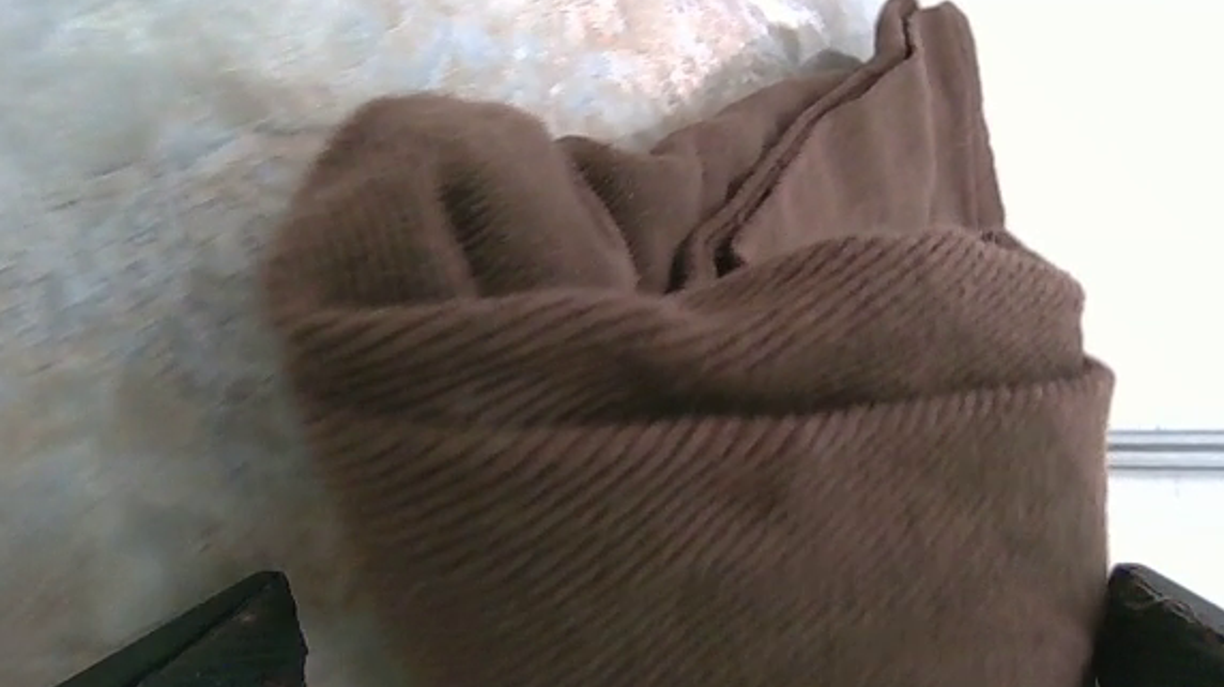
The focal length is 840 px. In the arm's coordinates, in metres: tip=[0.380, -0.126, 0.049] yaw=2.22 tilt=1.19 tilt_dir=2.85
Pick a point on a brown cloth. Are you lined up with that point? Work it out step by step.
Brown cloth: pixel (707, 433)
Going straight down, the gripper lands at: (696, 617)
Offset right in the image ≈ -0.018 m
Offset up in the image ≈ 0.021 m
Image right, in the arm's axes = (cos(yaw), sin(yaw)) = (cos(2.22), sin(2.22)) = (-0.605, 0.797)
Image up, in the arm's axes = (-sin(yaw), cos(yaw)) = (-0.797, -0.605)
Move = offset right · image right + offset up · image up = -0.018 · (-0.605, 0.797) + 0.021 · (-0.797, -0.605) = (-0.006, -0.027) m
Target = tip + move = (0.380, -0.126) + (-0.006, -0.027) = (0.374, -0.153) m
Length of the move = √((-0.006)² + (-0.027)²) = 0.028 m
Lined up (within 0.02 m)? 0.028 ≥ 0.02, so no
